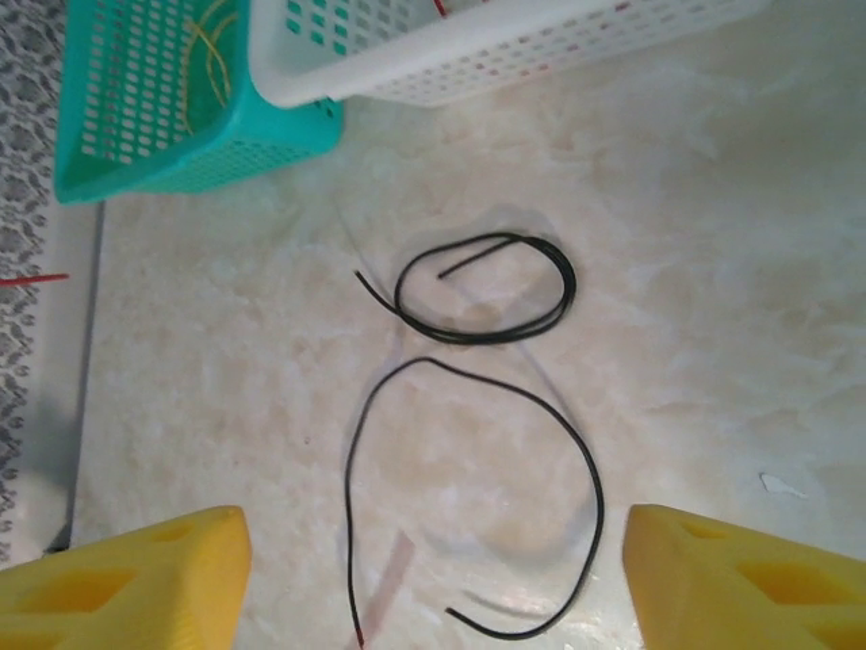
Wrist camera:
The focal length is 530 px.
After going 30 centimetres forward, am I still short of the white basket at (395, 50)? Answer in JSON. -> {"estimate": false}
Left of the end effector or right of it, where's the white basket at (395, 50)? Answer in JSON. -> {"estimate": "left"}
